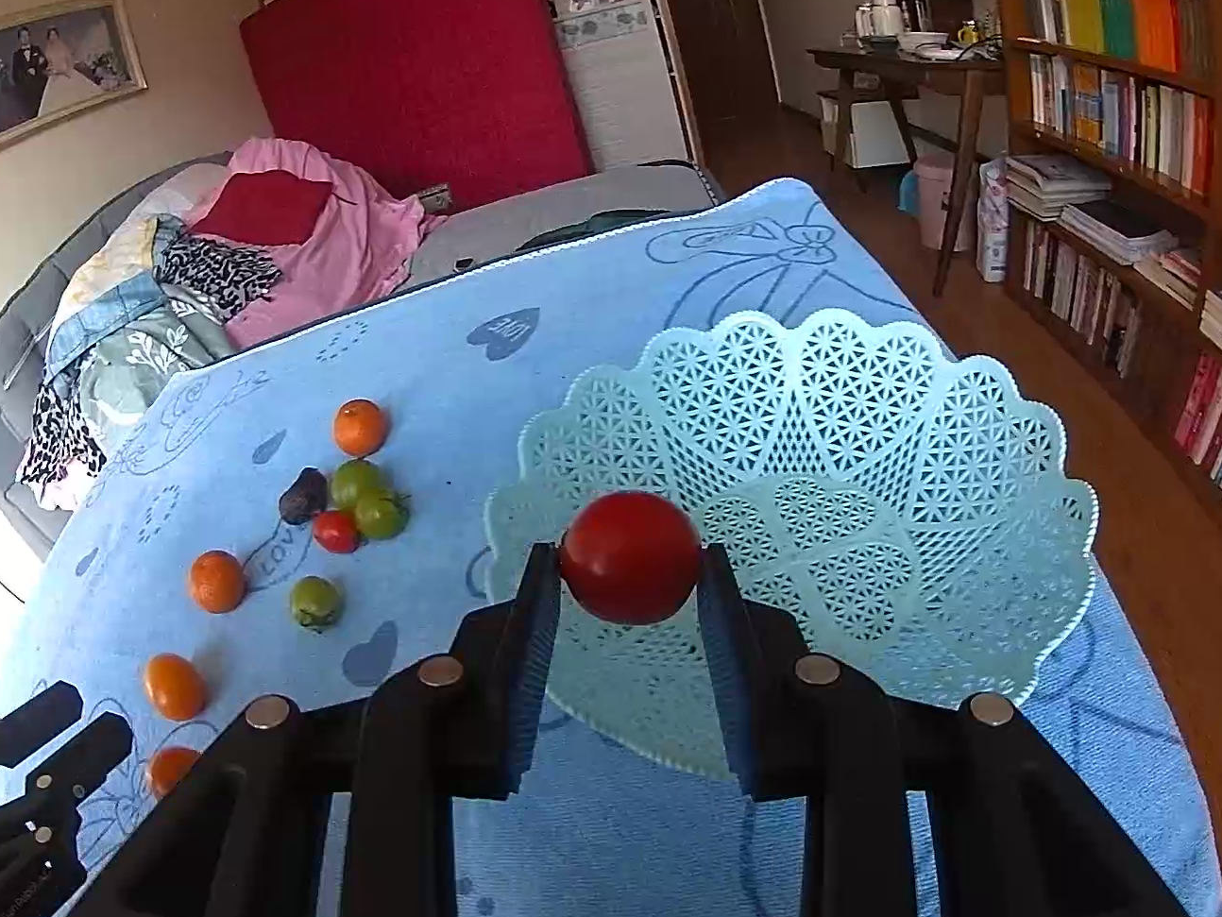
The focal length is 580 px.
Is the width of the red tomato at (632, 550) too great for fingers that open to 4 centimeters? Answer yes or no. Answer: No.
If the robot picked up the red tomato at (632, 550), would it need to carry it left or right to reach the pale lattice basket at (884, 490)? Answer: Right.
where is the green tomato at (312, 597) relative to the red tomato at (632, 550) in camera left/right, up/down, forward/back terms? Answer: Left by 16.0 centimeters; down by 6.5 centimeters; forward by 14.2 centimeters.
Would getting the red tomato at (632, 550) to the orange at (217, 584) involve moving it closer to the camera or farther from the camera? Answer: Farther.
